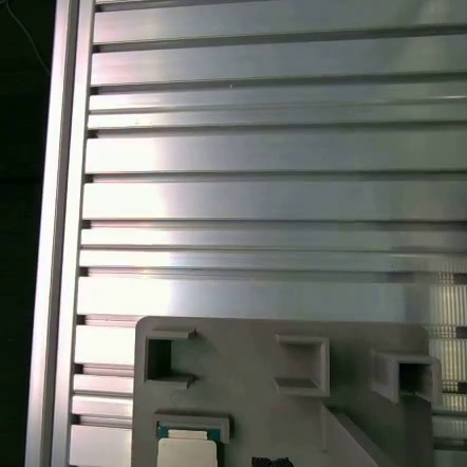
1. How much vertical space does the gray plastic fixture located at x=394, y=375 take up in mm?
43 millimeters
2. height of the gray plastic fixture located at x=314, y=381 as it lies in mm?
43 millimeters
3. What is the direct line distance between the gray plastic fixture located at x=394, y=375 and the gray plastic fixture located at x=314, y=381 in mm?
52 millimeters
